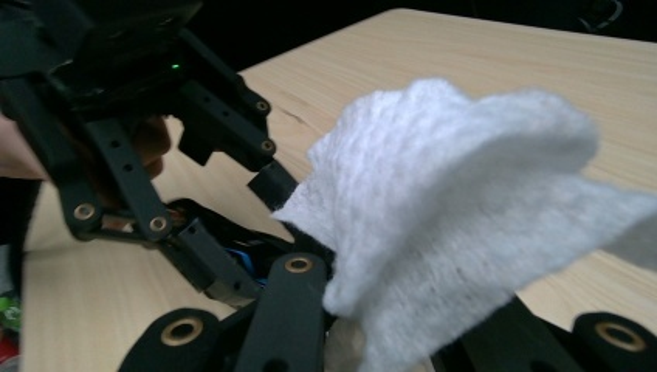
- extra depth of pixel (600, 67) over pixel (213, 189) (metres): 0.044
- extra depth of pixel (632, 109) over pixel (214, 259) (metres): 0.153
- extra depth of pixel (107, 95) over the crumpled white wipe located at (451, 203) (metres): 0.062
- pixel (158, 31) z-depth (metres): 0.121
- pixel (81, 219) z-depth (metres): 0.110
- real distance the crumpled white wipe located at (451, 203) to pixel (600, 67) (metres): 0.396
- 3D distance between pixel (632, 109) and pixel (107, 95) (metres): 0.370
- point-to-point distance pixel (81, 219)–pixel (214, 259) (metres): 0.045
